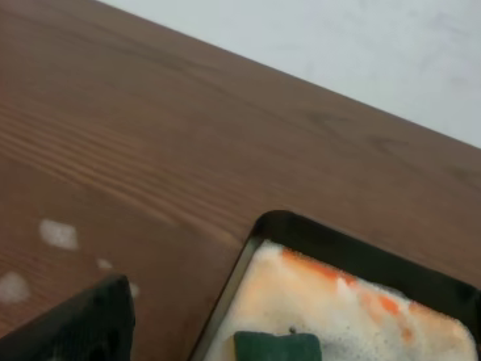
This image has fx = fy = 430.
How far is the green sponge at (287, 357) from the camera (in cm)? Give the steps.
Actual span ≈ 4.7 cm
Endpoints: (235, 357), (321, 357)
Span in pixels = 321 - 235 = 86 px
Distance from the camera = focal length · actual span / span in pixels = 430 · 4.7 / 86 = 23.5 cm
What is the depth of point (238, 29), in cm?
59.4
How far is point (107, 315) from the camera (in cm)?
8.4
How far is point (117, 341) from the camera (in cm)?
8.9
